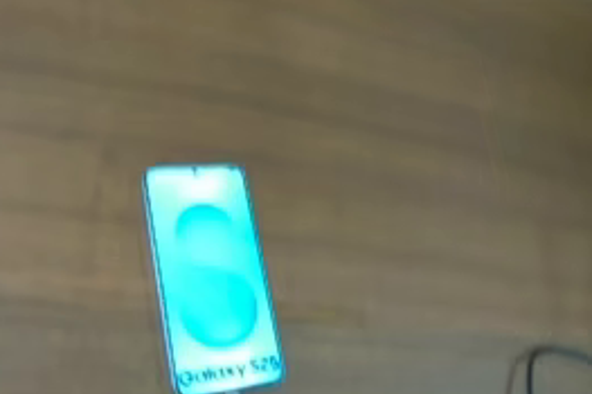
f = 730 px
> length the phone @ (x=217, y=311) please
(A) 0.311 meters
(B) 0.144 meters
(B)
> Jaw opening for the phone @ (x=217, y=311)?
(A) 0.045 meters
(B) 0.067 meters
(B)
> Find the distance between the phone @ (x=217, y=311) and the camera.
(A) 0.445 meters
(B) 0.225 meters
(A)
